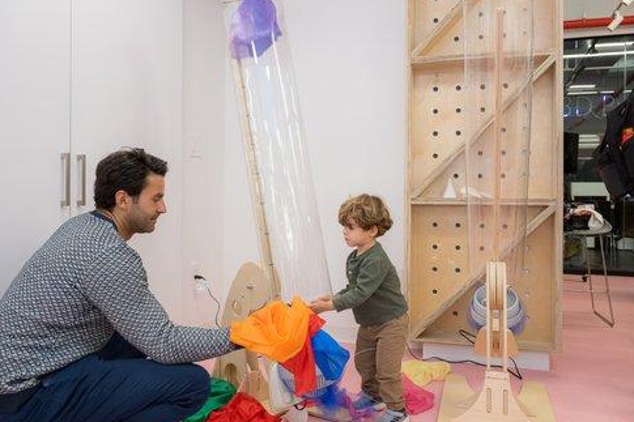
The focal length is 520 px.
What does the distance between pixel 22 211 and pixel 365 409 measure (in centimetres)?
146

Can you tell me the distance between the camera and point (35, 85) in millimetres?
1864

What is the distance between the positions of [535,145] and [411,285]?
94cm

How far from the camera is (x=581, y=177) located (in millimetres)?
5127

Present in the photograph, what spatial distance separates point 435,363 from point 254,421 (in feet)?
3.38

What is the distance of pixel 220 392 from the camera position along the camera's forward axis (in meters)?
2.10

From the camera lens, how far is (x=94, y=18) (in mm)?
2126

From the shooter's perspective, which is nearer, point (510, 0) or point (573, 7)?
point (510, 0)

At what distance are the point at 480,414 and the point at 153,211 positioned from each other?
137cm

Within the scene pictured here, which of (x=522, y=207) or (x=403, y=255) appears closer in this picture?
(x=522, y=207)

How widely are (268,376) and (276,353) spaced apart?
525 mm

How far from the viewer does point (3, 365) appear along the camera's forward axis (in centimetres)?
138

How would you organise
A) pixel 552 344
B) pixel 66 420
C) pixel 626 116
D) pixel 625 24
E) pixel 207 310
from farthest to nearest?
pixel 625 24 > pixel 207 310 > pixel 552 344 > pixel 626 116 > pixel 66 420

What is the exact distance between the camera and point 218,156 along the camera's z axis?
10.5ft

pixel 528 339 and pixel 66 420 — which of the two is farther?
pixel 528 339

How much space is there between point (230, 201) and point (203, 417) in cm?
153

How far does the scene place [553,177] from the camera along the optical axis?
8.11 feet

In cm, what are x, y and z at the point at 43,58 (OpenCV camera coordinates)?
(-98, -55, 189)

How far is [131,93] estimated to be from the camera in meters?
2.36

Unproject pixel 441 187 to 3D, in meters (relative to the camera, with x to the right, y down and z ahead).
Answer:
(0.66, -0.13, 2.76)

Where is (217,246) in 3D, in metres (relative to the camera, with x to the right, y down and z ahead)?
(-0.61, 0.21, 3.22)

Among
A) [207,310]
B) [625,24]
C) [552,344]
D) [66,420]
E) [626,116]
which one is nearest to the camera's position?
[66,420]

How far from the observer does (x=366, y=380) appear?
86.0 inches
